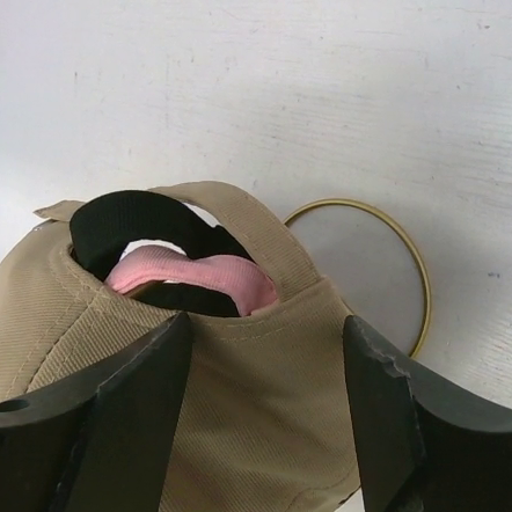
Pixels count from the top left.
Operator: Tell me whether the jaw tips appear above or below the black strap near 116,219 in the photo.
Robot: below
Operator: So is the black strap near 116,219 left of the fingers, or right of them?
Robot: left
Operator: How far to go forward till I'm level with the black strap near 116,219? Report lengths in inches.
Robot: 0.7 in
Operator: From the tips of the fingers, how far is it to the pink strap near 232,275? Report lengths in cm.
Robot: 2.2 cm
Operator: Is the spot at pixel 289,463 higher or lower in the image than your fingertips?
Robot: lower
